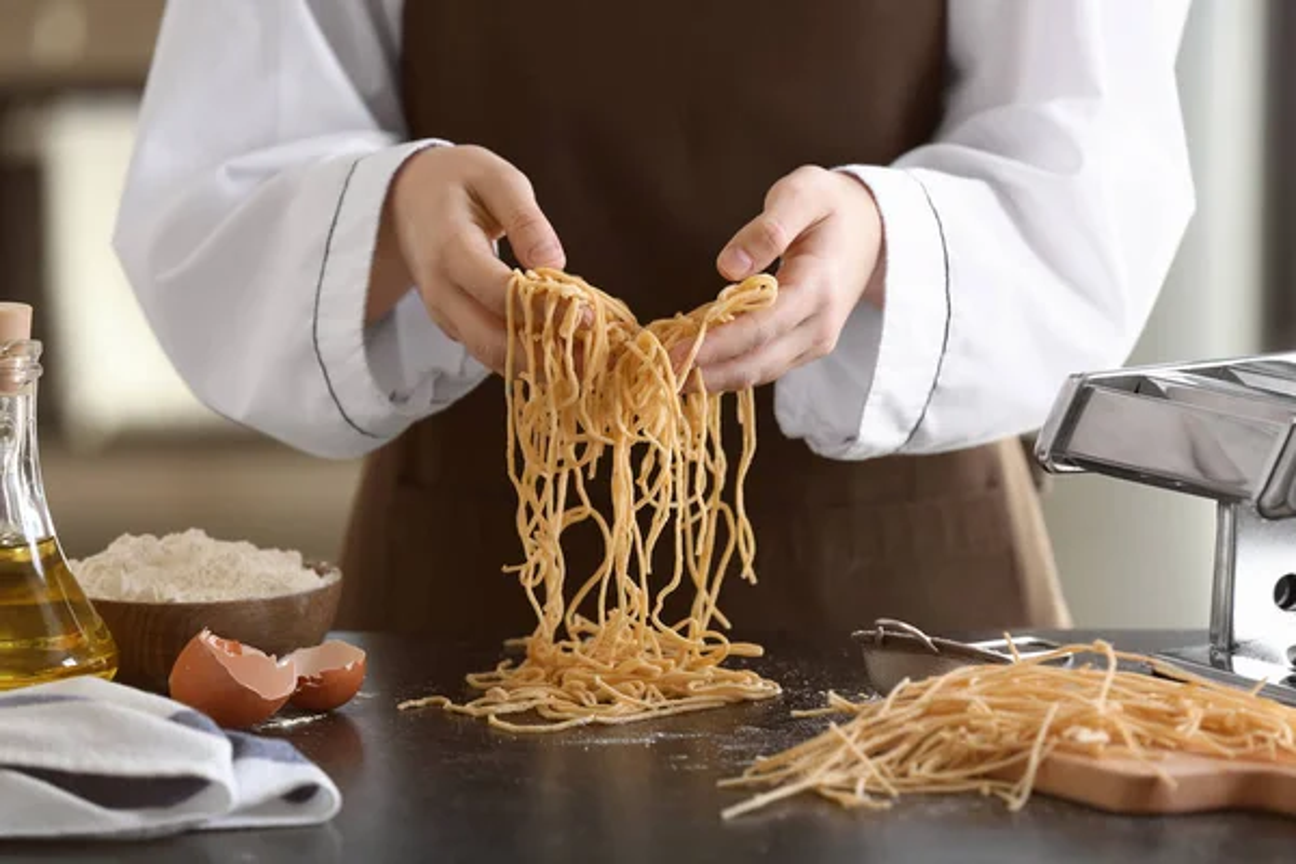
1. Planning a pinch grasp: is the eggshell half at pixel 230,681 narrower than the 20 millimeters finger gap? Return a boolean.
False
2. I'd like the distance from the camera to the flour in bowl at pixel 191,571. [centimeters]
132.5 centimeters.
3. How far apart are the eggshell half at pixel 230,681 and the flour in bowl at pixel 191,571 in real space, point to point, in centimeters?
10.5 centimeters.
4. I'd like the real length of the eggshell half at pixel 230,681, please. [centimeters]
5.1 centimeters.
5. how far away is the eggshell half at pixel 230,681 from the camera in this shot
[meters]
1.234 meters.
